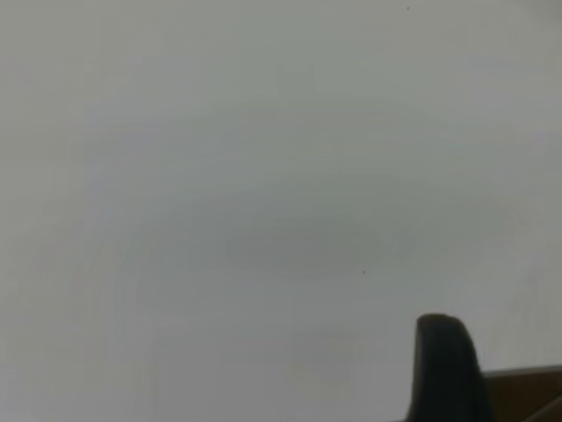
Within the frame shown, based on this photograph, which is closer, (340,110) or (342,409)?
(342,409)

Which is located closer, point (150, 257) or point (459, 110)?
point (150, 257)

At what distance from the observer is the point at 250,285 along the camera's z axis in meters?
0.482

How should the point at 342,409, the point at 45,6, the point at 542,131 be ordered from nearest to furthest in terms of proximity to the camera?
the point at 342,409
the point at 542,131
the point at 45,6

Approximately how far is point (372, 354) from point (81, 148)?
0.823 ft

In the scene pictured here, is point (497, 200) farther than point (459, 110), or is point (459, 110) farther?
point (459, 110)

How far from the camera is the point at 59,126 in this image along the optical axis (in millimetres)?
541

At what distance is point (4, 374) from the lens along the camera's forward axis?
467mm

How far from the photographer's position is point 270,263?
48.7 cm

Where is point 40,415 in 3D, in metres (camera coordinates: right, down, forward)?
(-0.143, 0.122, 0.455)

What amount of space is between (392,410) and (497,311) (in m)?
0.093

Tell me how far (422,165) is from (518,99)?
0.092 metres

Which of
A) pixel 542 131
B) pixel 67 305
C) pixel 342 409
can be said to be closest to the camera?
pixel 342 409

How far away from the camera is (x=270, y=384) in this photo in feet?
1.490

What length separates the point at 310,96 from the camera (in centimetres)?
54.1

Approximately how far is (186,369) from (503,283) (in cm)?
20.9

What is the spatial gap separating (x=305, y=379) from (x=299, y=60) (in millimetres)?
240

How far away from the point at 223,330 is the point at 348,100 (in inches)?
7.54

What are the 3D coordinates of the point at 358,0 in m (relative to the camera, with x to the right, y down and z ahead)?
(0.061, -0.166, 0.577)

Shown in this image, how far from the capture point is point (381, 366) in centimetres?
45.4

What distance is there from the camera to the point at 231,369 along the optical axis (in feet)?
1.507

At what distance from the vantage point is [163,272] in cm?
48.9

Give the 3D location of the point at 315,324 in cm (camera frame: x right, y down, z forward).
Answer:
(2.2, 7.2, 46.8)
